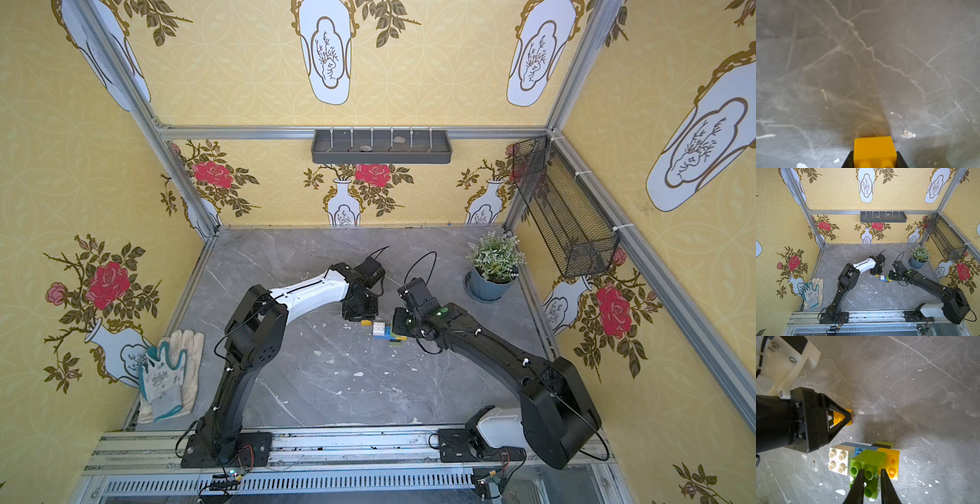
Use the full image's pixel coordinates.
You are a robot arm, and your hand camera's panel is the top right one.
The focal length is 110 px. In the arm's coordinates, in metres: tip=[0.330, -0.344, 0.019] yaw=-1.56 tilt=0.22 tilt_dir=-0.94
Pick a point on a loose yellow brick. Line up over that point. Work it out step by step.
Loose yellow brick: pixel (874, 146)
Spot straight below the gripper: (872, 158)
Error right in the image ~ 0.001 m
Error up in the image ~ 0.013 m
Image right, in the arm's axes = (cos(yaw), sin(yaw)) = (cos(-1.56), sin(-1.56)) = (0.011, -1.000)
Image up, in the arm's axes = (-sin(yaw), cos(yaw)) = (1.000, 0.011)
Move = error right * image right + error up * image up = 0.001 * (0.011, -1.000) + 0.013 * (1.000, 0.011) = (0.013, -0.001) m
Target = tip + move = (0.330, -0.344) + (0.013, -0.001) = (0.343, -0.345) m
Length of the move = sqrt(0.013**2 + (-0.001)**2) = 0.013 m
Lined up to begin with (within 0.02 m)? 0.013 < 0.02, so yes
